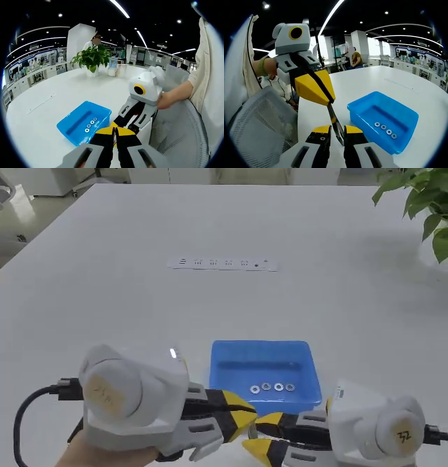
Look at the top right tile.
Which of the two, the spot at (306, 85) or the spot at (325, 28), is further from the camera? The spot at (325, 28).
What distance is the spot at (354, 41) from the camera at in cm? No need to be exact. Spell it out. Three hundred forty-seven centimetres.
I need the depth offset of the spot at (358, 40) relative to the spot at (332, 44), please. Give it in cm. No need to be exact. Spell it out. One hundred thirty-four centimetres.
How far does the camera sit from the spot at (394, 55) in cm? No need to be exact. Spell it out. Four hundred sixty-nine centimetres.
Is the spot at (367, 63) less than 96 centimetres from the camera? Yes or no? No.
Estimate the real-world distance between the spot at (354, 41) and the spot at (358, 40). Give it in cm. No need to be exact. Spell it out. Thirty-six centimetres.
Now find how far the spot at (306, 85) is from the spot at (394, 55). Give it in cm. No need to be exact. Spell it out. Seven hundred sixty-three centimetres.
What distance separates the spot at (325, 28) from the spot at (332, 44) in cm? No need to be exact. Spell it out. Two hundred sixteen centimetres.
